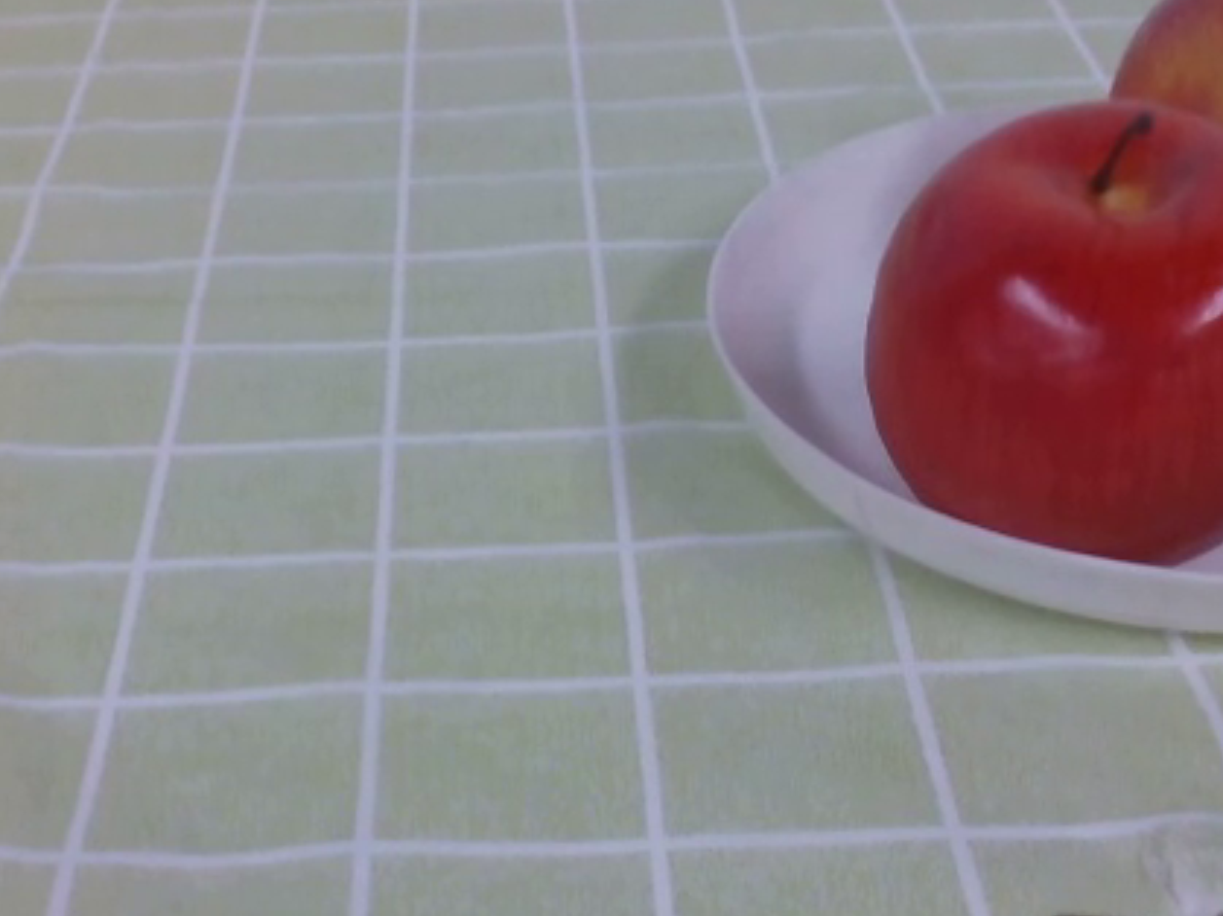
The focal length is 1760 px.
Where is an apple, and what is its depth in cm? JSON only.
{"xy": [1116, 316], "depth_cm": 28.2}
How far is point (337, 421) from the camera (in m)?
0.385
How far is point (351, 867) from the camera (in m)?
0.288
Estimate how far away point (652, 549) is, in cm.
34.6
